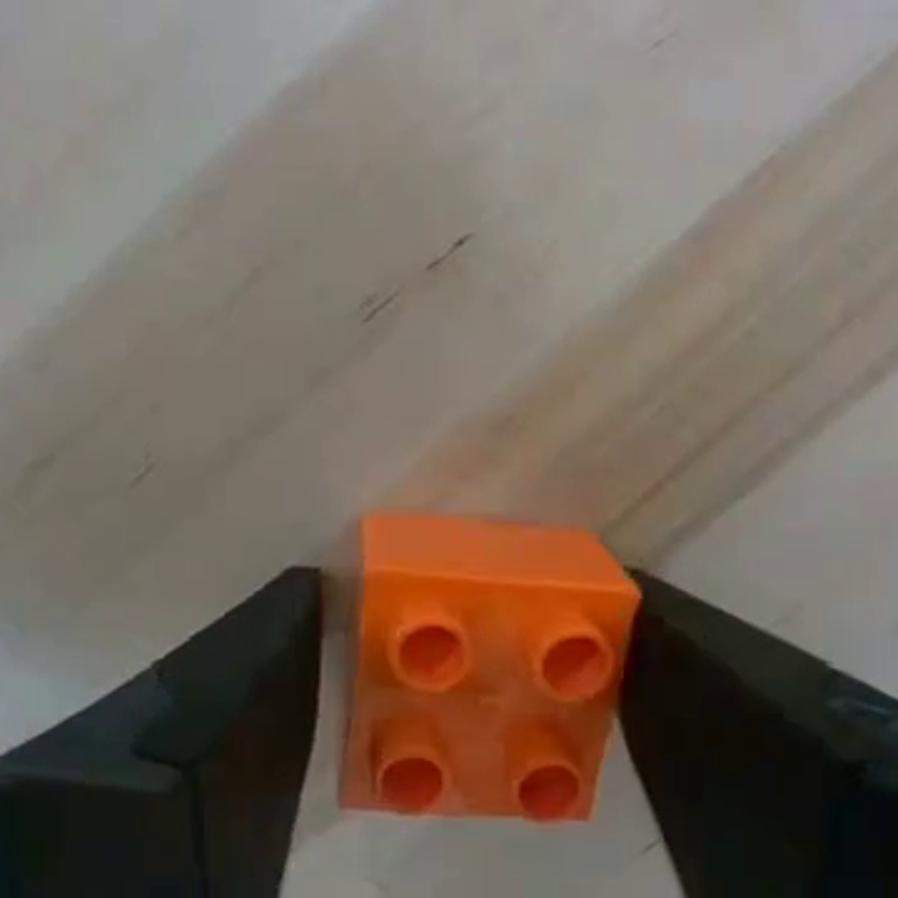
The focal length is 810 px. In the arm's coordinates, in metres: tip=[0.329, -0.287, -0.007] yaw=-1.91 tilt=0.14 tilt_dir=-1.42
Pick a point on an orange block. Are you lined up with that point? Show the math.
Orange block: at (497, 597)
Going straight down, the gripper lands at: (466, 598)
Offset right in the image: about -0.002 m
Offset up in the image: about 0.012 m
Image right, in the arm's axes = (cos(yaw), sin(yaw)) = (cos(-1.91), sin(-1.91)) = (-0.333, -0.943)
Image up, in the arm's axes = (-sin(yaw), cos(yaw)) = (0.943, -0.333)
Move = offset right * image right + offset up * image up = -0.002 * (-0.333, -0.943) + 0.012 * (0.943, -0.333) = (0.012, -0.002) m
New position = tip + move = (0.329, -0.287) + (0.012, -0.002) = (0.341, -0.289) m
Distance to move = sqrt(0.012^2 + (-0.002)^2) = 0.012 m
Lined up (within 0.02 m)? 0.012 < 0.02, so yes
